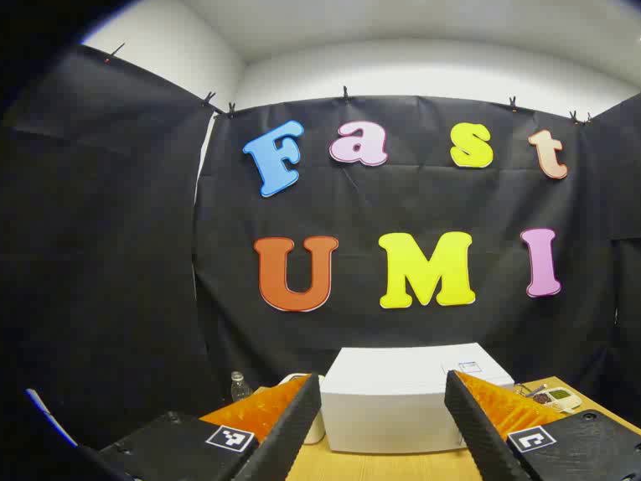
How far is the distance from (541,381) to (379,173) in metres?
1.020

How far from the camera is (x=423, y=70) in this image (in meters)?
0.987

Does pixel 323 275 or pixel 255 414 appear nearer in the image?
pixel 255 414

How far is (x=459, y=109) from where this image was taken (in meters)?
0.906

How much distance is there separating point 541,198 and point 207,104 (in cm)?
146.7

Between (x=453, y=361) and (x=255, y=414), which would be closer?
(x=255, y=414)

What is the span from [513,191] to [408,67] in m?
0.856

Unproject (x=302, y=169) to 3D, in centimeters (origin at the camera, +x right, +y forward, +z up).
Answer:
(-7.8, 97.1, 29.8)

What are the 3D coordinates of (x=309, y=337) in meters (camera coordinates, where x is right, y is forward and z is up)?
(-0.050, 0.859, -0.369)

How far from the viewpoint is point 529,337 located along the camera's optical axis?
26.59 inches

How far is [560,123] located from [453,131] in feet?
1.853

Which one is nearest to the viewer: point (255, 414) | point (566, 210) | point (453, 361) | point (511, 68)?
point (255, 414)

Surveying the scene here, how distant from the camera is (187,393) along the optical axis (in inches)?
29.55

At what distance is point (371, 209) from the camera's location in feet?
2.986

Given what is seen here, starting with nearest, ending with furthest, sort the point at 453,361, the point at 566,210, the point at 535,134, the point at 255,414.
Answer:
1. the point at 255,414
2. the point at 453,361
3. the point at 566,210
4. the point at 535,134

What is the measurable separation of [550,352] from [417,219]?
0.778 meters

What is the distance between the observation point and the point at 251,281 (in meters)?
0.913

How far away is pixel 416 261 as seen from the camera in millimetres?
850

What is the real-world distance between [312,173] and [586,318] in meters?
1.224

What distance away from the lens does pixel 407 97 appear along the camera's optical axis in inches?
37.65

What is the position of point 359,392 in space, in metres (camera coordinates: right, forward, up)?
(0.054, 0.406, -0.309)

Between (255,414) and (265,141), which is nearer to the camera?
(255,414)

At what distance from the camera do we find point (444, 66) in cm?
96.9
